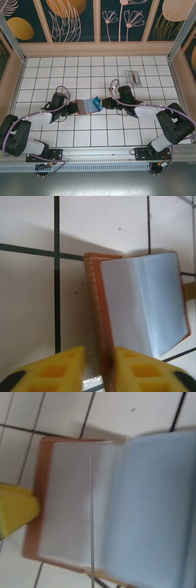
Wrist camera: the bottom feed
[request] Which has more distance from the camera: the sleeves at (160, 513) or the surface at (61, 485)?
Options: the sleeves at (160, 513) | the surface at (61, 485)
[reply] the surface at (61, 485)
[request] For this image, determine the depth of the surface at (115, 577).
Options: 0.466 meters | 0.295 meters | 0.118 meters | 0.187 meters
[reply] 0.187 meters
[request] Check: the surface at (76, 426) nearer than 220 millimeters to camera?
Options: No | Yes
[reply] No
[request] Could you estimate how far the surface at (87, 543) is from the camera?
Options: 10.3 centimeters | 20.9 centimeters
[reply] 20.9 centimeters
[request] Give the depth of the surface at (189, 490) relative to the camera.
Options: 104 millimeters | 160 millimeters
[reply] 160 millimeters
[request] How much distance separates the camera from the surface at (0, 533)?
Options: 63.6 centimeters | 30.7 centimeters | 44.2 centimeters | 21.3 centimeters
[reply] 21.3 centimeters
